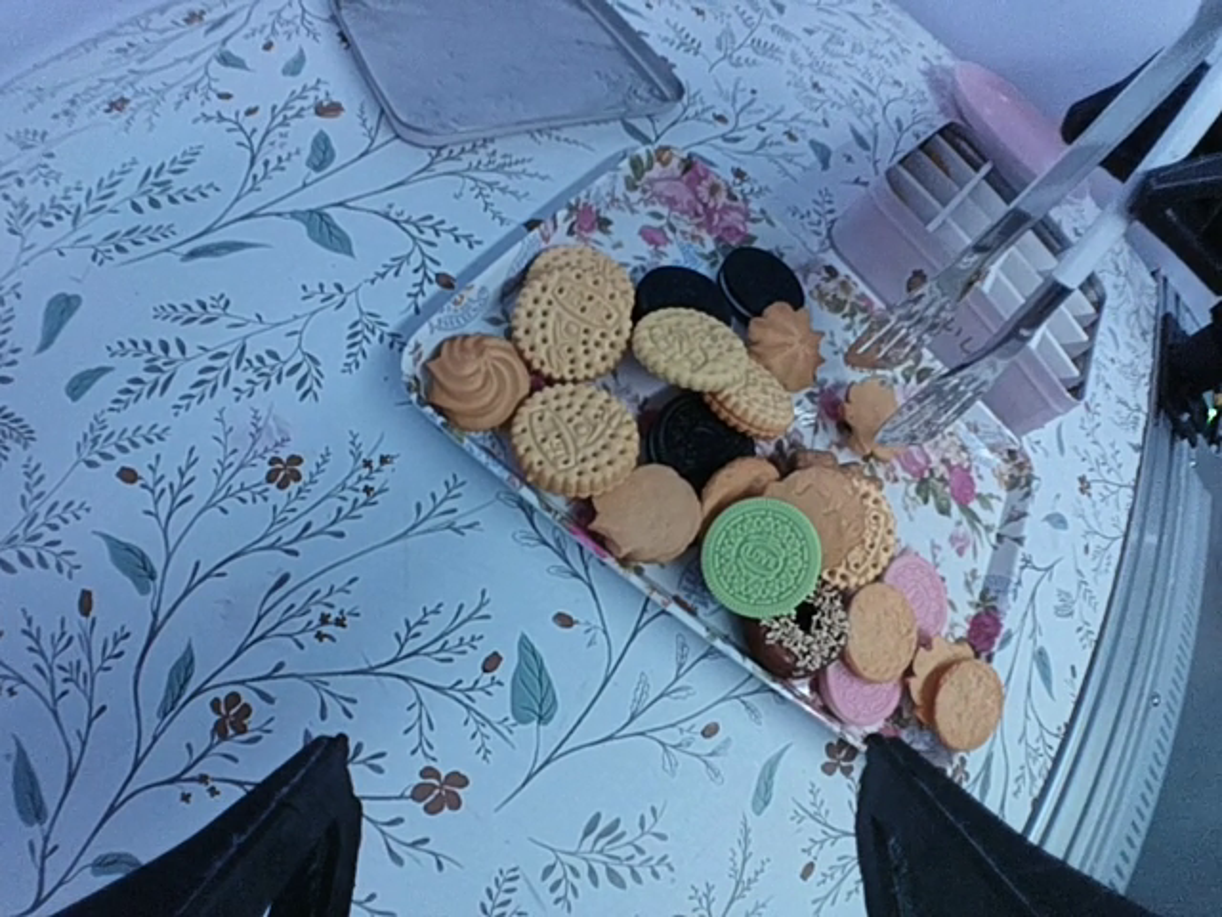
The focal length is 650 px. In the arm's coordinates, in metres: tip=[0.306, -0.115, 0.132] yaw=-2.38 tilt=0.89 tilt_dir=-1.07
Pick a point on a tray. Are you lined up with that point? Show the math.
Tray: at (688, 191)
Going straight down, the gripper lands at: (492, 742)
Error right in the picture ≈ 0.088 m
Error up in the picture ≈ 0.274 m
Picture right, in the arm's axes = (cos(yaw), sin(yaw)) = (cos(-2.38), sin(-2.38)) = (-0.724, -0.690)
Picture up, in the arm's axes = (-sin(yaw), cos(yaw)) = (0.690, -0.724)
Move = error right * picture right + error up * picture up = 0.088 * (-0.724, -0.690) + 0.274 * (0.690, -0.724) = (0.125, -0.259) m
Goal = tip + move = (0.306, -0.115) + (0.125, -0.259) = (0.431, -0.374) m
Distance to move = sqrt(0.125^2 + (-0.259)^2) = 0.288 m
Lined up (within 0.02 m)? 0.288 >= 0.02, so no
